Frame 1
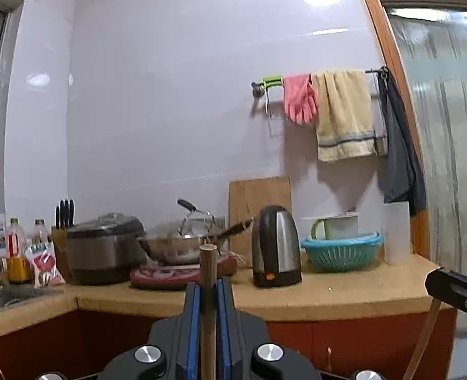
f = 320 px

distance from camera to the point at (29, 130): 1.4 meters
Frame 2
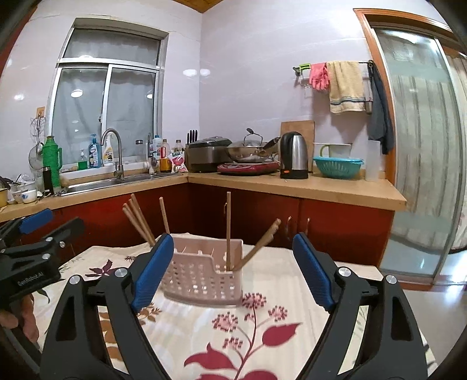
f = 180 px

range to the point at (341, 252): 0.6 meters
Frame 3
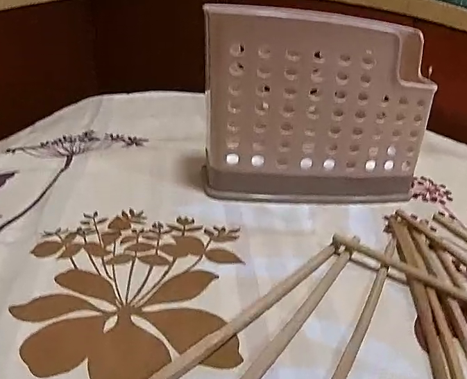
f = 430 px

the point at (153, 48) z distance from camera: 0.9 meters
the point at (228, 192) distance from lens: 0.3 meters
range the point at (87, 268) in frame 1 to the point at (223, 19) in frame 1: 1.3 meters
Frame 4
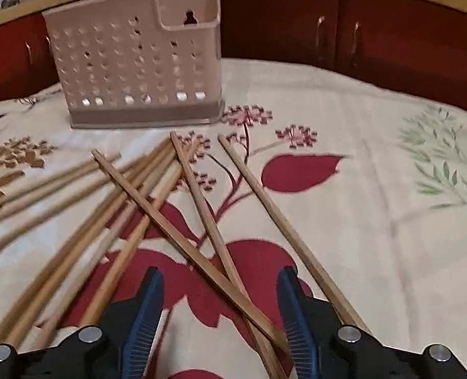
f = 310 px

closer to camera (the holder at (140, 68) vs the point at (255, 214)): the point at (255, 214)
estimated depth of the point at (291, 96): 0.4 meters
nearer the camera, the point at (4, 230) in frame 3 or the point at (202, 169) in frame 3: the point at (4, 230) in frame 3
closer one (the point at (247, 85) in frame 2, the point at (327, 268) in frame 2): the point at (327, 268) in frame 2
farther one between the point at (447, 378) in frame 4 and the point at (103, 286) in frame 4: the point at (103, 286) in frame 4
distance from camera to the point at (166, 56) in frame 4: 0.3 meters
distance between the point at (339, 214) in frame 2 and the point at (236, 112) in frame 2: 1.2 meters
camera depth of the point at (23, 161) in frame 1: 1.3 meters
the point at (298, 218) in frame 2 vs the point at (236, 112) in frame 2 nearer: the point at (298, 218) in frame 2
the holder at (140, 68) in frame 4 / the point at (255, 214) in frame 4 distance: 0.2 meters
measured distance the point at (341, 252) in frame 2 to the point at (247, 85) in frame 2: 1.4 meters
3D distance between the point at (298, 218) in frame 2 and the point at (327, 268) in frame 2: 0.6 meters
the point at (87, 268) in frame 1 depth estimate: 1.0 meters
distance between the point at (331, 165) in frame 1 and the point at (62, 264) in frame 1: 1.2 meters
